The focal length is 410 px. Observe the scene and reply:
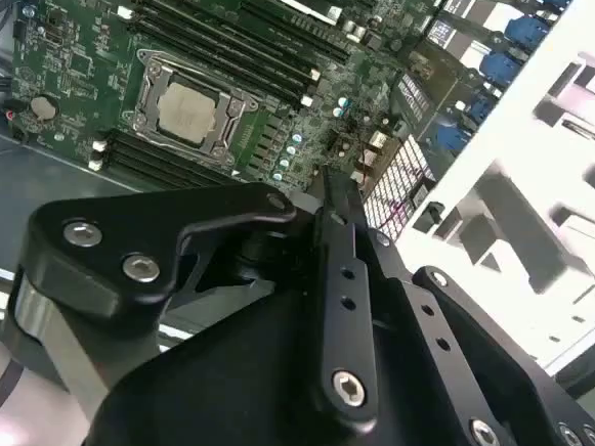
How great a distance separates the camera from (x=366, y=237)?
13.0 centimetres

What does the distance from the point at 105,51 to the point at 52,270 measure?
30.8 cm

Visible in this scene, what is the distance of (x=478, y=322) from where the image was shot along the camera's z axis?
10.4 centimetres

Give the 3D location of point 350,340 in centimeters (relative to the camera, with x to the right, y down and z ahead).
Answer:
(1.0, 2.2, 7.5)

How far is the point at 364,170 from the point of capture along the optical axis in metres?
0.340

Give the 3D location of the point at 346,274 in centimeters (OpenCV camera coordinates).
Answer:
(1.2, 1.2, 9.7)

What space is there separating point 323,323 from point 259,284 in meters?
0.044

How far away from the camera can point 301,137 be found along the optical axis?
34.9cm

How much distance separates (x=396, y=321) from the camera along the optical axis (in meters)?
0.096

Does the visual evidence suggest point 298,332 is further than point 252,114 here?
No

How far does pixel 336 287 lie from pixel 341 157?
270 mm

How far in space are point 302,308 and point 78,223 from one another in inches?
1.90

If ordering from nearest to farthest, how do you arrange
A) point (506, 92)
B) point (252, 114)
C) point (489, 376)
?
point (489, 376)
point (506, 92)
point (252, 114)

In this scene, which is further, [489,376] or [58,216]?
[489,376]

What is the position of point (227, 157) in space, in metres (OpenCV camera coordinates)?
(-0.062, -0.059, 0.363)

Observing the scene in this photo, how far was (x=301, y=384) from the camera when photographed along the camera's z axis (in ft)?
0.221

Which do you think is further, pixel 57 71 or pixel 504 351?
pixel 57 71

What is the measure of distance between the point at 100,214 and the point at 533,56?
17.5 cm

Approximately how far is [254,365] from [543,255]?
279mm

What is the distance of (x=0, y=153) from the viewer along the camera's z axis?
34.3 cm

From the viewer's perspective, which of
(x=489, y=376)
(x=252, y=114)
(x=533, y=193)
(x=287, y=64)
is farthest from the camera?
(x=533, y=193)

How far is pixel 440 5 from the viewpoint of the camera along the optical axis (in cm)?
28.7

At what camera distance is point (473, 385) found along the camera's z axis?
0.076 m
